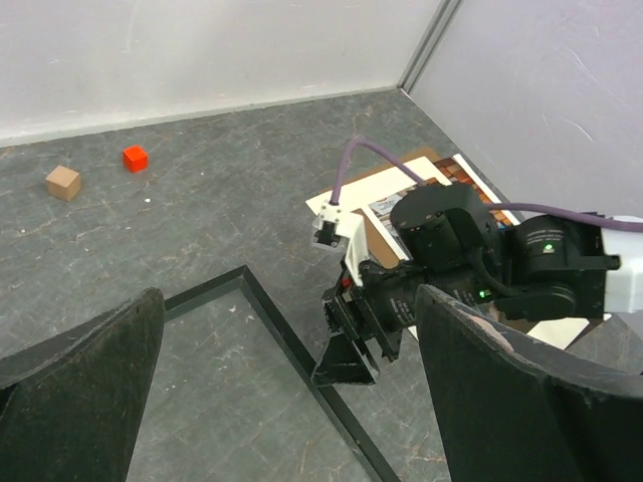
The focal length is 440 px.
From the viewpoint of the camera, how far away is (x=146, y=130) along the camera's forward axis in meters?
0.673

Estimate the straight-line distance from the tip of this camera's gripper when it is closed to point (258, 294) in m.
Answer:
0.421

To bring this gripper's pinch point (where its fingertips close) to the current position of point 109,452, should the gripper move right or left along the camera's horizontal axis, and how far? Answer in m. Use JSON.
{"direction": "left", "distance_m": 0.039}

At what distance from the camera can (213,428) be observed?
1.486 ft

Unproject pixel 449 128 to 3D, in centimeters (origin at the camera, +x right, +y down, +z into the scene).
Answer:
(28.0, -24.8, 97.5)

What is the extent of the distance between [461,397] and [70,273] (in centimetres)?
51.3

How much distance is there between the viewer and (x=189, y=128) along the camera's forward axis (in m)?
0.705

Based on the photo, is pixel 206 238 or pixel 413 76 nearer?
pixel 206 238

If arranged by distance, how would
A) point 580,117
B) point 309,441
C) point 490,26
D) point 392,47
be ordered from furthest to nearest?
point 392,47
point 490,26
point 580,117
point 309,441

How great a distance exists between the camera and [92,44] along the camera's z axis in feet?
1.858

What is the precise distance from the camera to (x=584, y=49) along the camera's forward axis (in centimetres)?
73.4

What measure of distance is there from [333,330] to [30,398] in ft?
1.164

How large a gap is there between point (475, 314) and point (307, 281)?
0.492 m

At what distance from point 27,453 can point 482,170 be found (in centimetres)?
97.2

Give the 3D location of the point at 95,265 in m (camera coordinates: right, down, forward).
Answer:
(-0.277, 0.030, 0.515)

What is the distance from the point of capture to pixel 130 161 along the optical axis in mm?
603

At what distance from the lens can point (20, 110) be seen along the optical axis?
57.5 cm

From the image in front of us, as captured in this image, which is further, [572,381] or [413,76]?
[413,76]

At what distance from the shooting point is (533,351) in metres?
0.091

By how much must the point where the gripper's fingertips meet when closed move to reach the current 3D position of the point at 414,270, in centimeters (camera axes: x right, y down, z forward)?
(9.5, 0.8, 25.1)

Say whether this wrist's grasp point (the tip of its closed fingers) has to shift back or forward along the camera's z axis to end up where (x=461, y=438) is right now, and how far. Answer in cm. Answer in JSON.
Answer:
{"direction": "back", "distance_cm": 3.8}

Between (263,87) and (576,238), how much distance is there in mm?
610

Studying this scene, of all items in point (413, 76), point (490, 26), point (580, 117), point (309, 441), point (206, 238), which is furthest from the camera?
point (413, 76)

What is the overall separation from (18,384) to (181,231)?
53.6cm

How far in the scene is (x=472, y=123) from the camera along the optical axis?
0.927 m

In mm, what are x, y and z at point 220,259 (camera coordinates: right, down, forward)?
(-137, 25, 578)

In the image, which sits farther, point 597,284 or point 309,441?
point 309,441
